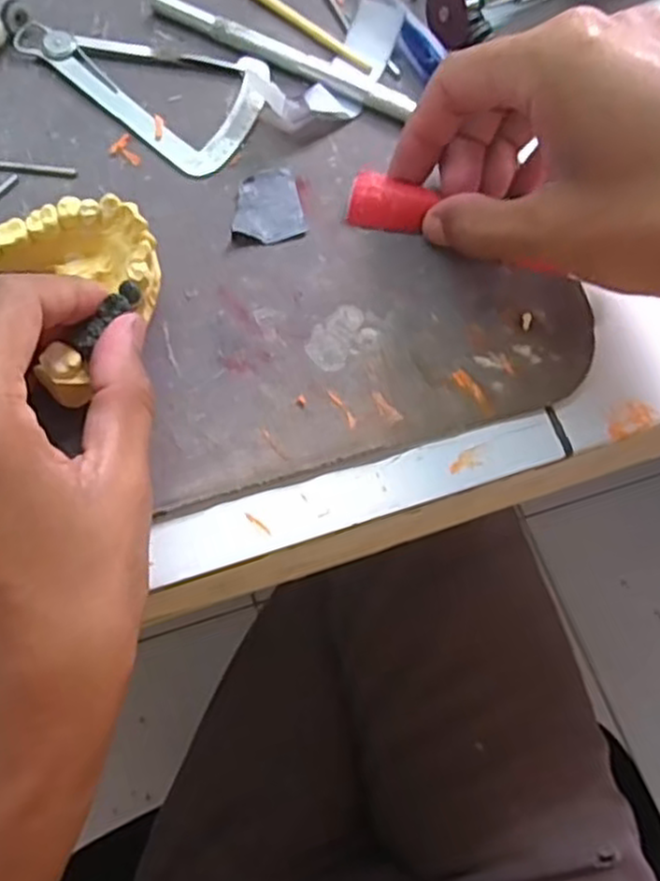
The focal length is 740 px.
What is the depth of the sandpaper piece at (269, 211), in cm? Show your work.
Edges: (269, 169), (269, 246)
True size ≈ 2.8 cm
Size in the image = 246 - 169 = 77 px
Depth = focal length * true size / size in the image = 740 * 2.8 / 77 = 26.9 cm
